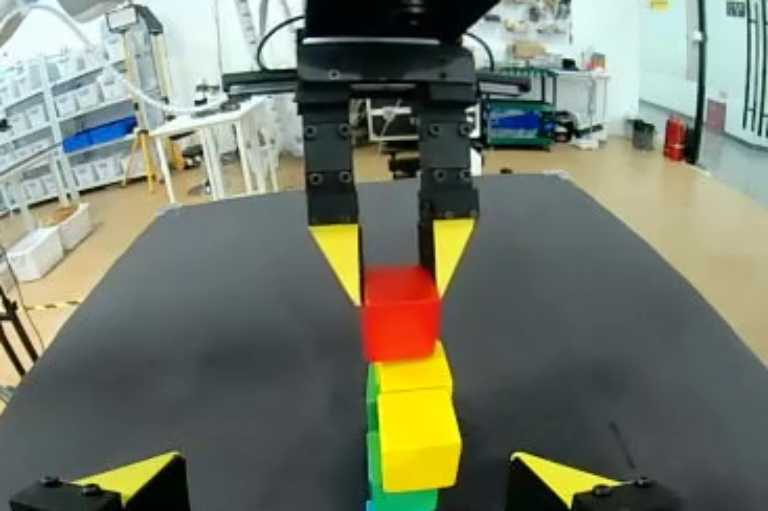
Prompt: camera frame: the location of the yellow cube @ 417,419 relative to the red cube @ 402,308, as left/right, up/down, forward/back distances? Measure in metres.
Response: 0.005 right, then 0.043 down, then 0.014 back

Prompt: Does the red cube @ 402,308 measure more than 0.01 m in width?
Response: Yes

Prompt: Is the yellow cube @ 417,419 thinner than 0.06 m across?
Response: Yes

